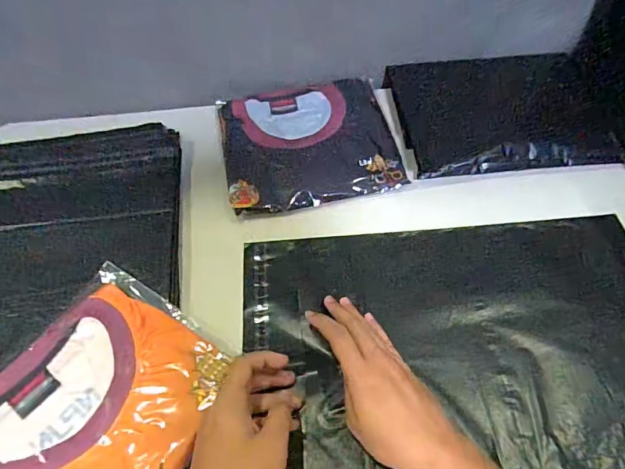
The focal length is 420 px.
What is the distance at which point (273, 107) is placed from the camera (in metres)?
0.633

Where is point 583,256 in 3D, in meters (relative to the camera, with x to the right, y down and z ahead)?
(0.326, 0.027, 0.504)

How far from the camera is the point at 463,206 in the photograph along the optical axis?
55.5 centimetres

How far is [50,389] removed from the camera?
1.300 feet

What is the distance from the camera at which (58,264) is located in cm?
47.7

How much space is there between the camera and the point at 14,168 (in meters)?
0.560

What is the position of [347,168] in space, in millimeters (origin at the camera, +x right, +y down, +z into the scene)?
(47, -90, 567)

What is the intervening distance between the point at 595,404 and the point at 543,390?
48 mm

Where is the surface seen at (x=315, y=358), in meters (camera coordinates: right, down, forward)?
(0.003, 0.131, 0.443)

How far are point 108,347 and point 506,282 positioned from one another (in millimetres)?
439

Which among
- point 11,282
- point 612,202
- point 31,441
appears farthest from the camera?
point 612,202

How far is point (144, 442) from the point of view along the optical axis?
0.373 metres

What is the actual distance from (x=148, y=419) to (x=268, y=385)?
112 millimetres

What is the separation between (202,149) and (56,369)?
1.103 feet

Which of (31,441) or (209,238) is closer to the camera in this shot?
(31,441)

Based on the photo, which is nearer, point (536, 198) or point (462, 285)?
point (462, 285)

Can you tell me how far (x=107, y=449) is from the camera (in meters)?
0.367

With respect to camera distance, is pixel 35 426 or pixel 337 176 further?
pixel 337 176

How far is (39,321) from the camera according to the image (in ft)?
1.468

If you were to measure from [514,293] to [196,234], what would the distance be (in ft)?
1.265

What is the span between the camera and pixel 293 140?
1.956 feet

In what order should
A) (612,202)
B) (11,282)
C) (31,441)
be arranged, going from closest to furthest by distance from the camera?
1. (31,441)
2. (11,282)
3. (612,202)

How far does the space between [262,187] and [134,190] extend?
0.541 ft
